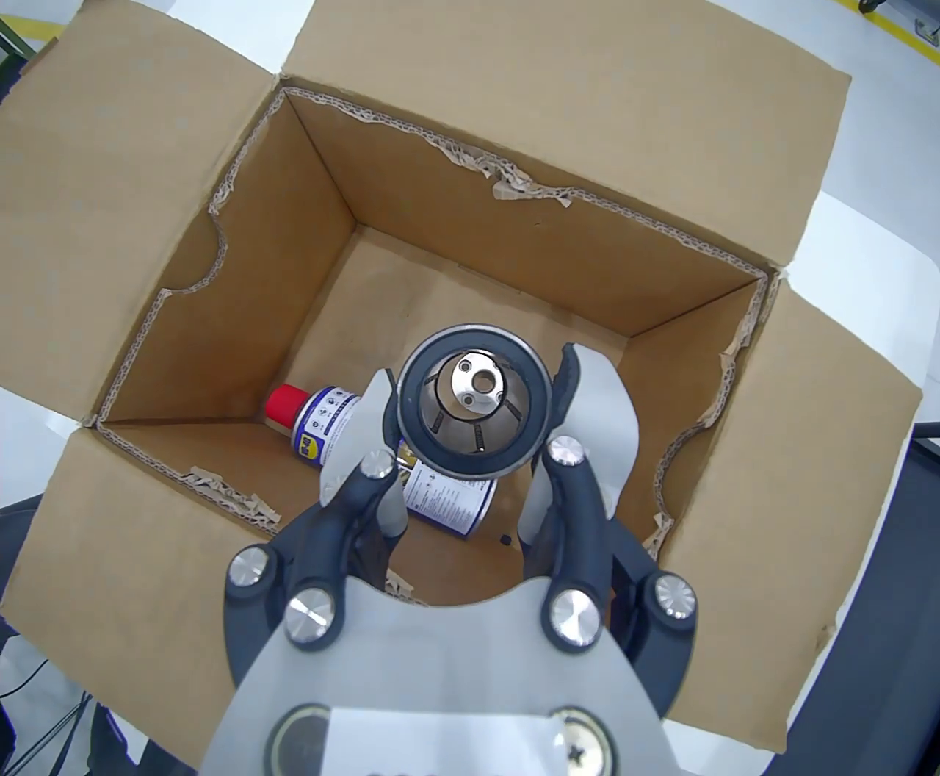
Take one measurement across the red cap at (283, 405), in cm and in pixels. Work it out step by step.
Actual span ≈ 3.2 cm
Edges: (274, 422), (295, 386)
Span in pixels = sqrt((295 - 274)^2 + (422 - 386)^2) = 42 px
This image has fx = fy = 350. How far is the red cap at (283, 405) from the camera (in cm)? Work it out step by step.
Distance from the camera = focal length * actual span / span in pixels = 350 * 3.2 / 42 = 26.7 cm
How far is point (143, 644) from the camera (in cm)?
16.0
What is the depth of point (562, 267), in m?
0.263
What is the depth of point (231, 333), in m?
0.255
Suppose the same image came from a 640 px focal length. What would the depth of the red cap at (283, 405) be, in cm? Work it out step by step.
Distance from the camera = focal length * actual span / span in pixels = 640 * 3.2 / 42 = 48.8 cm
